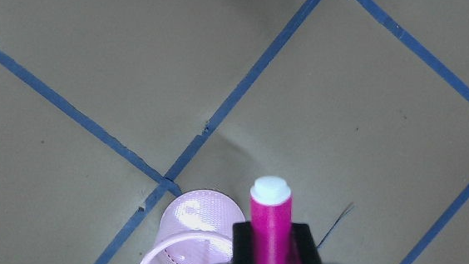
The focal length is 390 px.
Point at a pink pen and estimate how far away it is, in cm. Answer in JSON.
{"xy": [270, 191], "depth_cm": 14.5}
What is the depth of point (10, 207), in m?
0.35
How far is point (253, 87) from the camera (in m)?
0.36
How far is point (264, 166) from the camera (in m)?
0.37
